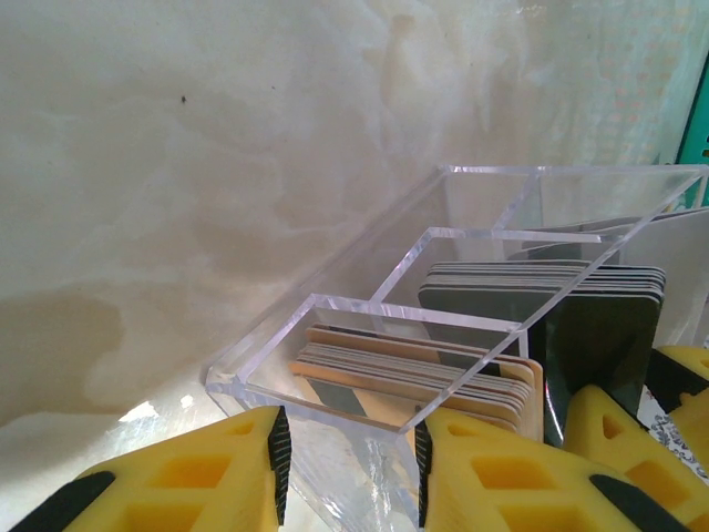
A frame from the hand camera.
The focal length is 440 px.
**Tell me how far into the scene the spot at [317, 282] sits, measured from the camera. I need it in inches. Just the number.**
4.6

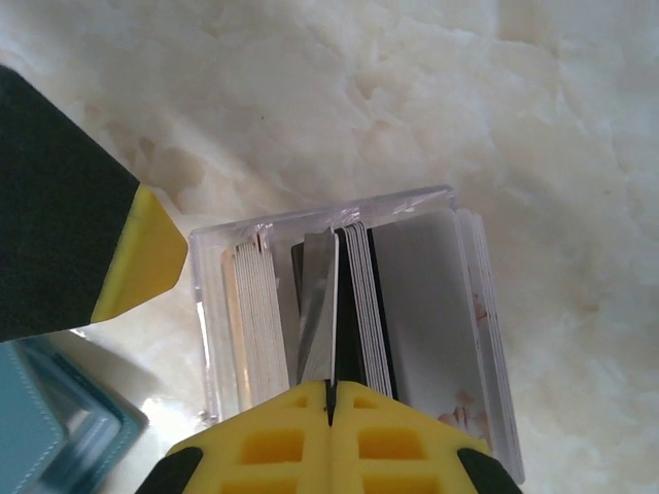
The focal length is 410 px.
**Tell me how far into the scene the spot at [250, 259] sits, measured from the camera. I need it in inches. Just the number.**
5.8

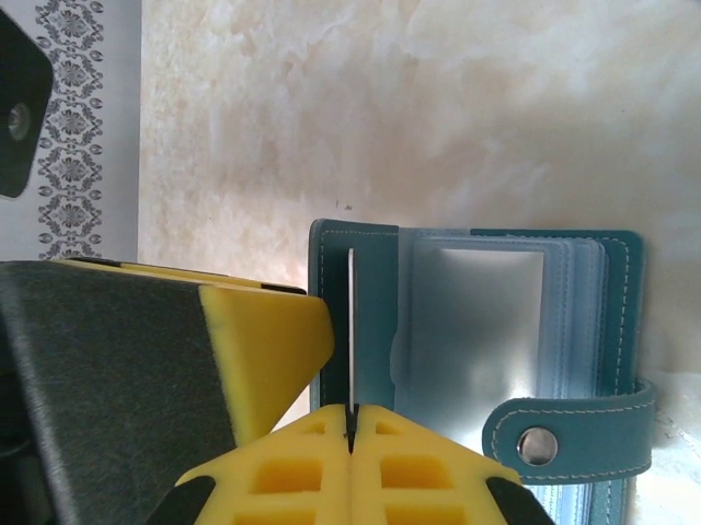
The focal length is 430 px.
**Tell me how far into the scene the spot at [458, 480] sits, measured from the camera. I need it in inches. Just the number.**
2.5

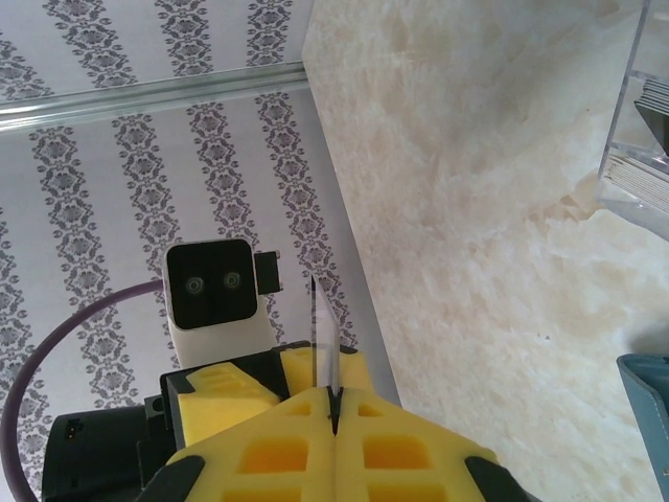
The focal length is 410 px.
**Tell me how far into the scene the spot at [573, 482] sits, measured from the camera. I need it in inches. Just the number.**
14.1

